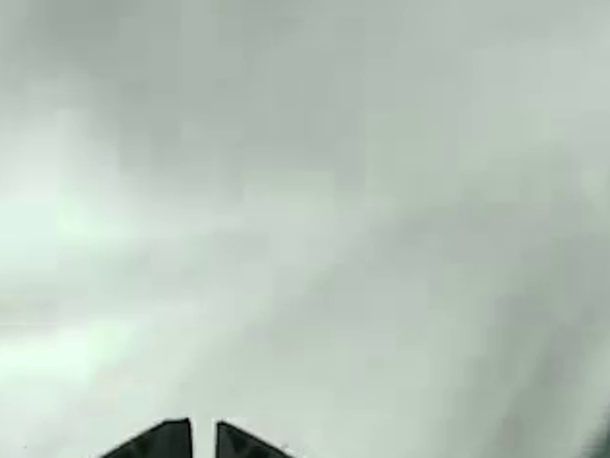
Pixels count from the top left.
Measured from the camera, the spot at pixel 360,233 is 0.175 m away.
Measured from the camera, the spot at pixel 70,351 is 0.177 m away.
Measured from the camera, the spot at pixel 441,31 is 0.164 m away.
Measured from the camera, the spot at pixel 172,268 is 0.173 m away.
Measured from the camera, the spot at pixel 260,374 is 0.184 m away.
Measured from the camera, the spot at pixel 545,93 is 0.170 m away.
